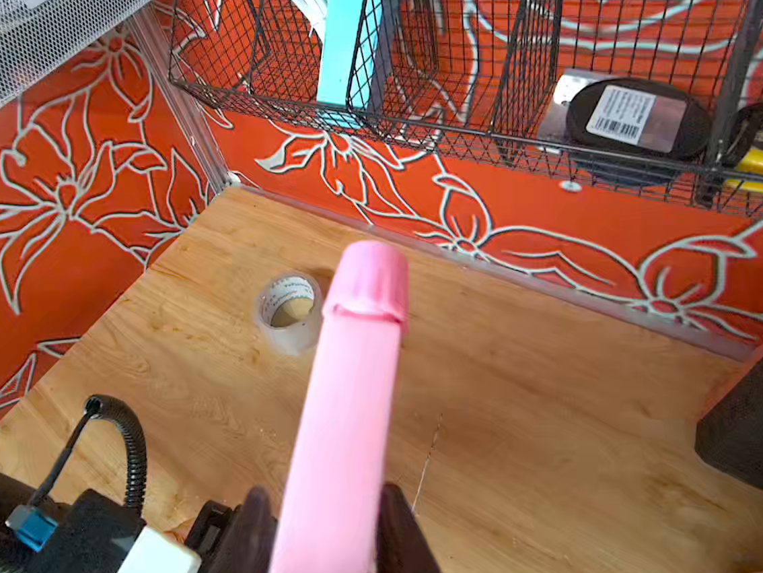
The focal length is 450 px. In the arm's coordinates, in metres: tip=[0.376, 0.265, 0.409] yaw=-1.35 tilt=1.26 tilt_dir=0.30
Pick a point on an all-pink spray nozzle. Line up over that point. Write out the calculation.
All-pink spray nozzle: at (357, 382)
Spot straight below the gripper: (328, 510)
Gap right in the image ≈ 0.012 m
Gap up in the image ≈ 0.011 m
Image right, in the arm's axes = (cos(yaw), sin(yaw)) = (cos(-1.35), sin(-1.35)) = (0.219, -0.976)
Image up, in the arm's axes = (-sin(yaw), cos(yaw)) = (0.976, 0.219)
Move = gap right × image right + gap up × image up = 0.012 × (0.219, -0.976) + 0.011 × (0.976, 0.219) = (0.013, -0.009) m
Target = tip + move = (0.376, 0.265) + (0.013, -0.009) = (0.389, 0.256) m
Length of the move = √(0.013² + (-0.009)²) = 0.016 m
Lined up already (within 0.02 m)? 0.016 < 0.02, so yes
